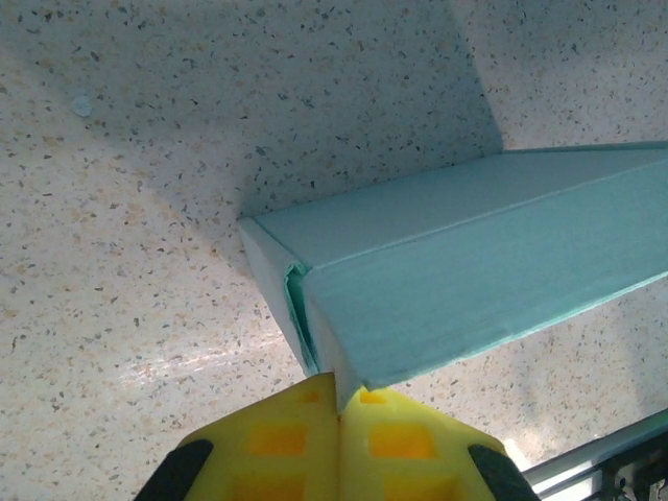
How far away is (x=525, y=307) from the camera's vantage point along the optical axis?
0.094 m

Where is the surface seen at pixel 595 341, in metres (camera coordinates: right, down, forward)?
(0.191, 0.067, 0.294)

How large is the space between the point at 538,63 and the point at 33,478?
1.086ft

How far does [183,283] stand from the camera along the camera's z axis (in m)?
0.189

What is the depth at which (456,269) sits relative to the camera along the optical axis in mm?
101

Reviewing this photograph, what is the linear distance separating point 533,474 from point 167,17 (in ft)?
1.220

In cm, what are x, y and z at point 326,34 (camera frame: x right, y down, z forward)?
(-0.4, -9.8, 18.4)

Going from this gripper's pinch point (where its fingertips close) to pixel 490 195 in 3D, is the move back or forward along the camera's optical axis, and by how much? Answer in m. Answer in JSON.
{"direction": "forward", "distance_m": 0.044}

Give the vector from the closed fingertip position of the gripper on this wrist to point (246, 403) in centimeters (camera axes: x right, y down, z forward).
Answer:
(-4.7, 4.7, 12.1)

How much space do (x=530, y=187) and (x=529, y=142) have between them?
0.387 ft

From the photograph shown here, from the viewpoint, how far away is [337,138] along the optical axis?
0.197 metres

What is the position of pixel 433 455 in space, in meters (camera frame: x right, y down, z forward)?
(0.015, 0.031, 0.061)

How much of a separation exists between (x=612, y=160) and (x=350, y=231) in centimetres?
10.4

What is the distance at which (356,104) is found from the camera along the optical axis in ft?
0.644

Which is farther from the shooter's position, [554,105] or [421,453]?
[554,105]

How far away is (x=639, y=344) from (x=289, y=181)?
30.3 cm

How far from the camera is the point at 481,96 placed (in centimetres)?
21.7

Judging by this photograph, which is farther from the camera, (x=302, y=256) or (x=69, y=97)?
(x=69, y=97)

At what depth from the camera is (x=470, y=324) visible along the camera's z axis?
90 millimetres

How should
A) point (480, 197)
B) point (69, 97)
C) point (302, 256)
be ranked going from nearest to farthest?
point (302, 256)
point (480, 197)
point (69, 97)

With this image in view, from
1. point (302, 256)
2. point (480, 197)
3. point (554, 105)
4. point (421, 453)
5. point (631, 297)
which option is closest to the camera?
point (421, 453)

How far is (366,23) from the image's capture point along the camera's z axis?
0.620ft

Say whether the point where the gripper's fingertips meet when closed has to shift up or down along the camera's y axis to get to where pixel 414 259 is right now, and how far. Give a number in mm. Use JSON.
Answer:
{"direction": "up", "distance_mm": 32}

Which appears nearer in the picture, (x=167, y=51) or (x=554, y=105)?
(x=167, y=51)

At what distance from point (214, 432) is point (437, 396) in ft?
0.715

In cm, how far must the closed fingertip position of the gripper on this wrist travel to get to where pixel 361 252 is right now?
3.6

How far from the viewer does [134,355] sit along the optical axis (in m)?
0.189
